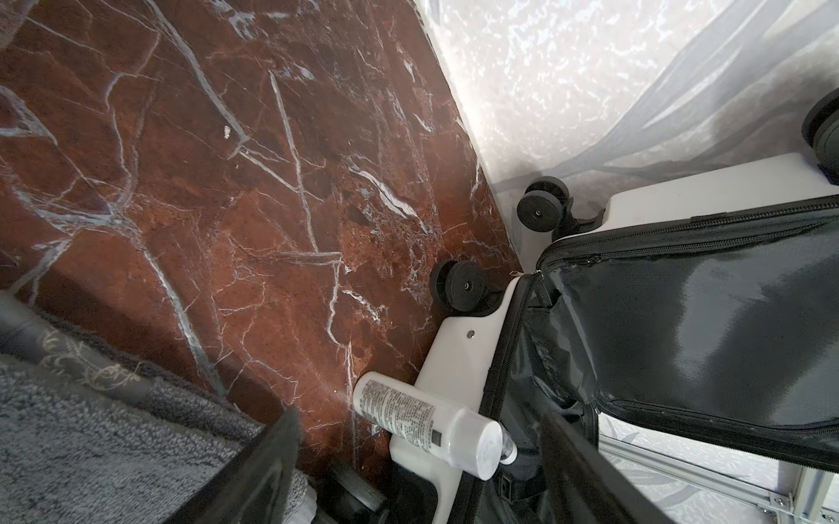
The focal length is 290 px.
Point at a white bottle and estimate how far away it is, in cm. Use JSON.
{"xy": [438, 424], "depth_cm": 21.7}
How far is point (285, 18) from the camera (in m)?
0.248
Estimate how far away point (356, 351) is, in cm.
28.9
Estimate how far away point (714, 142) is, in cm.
33.9
